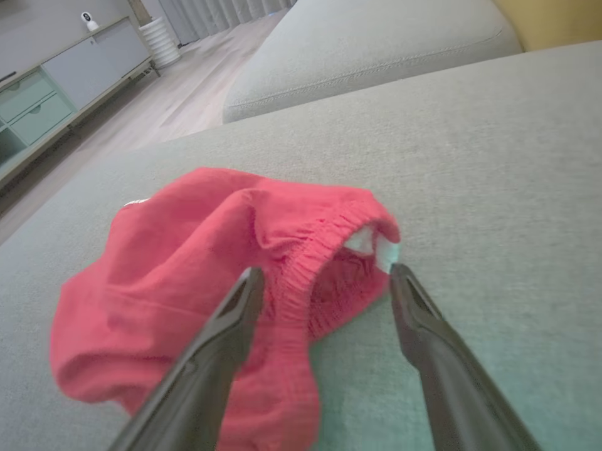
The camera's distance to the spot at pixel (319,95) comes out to 566 mm.
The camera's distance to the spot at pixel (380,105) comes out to 315 mm.
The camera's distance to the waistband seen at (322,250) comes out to 134 mm.
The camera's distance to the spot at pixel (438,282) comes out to 157 mm.
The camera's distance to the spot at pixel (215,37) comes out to 3526 mm.
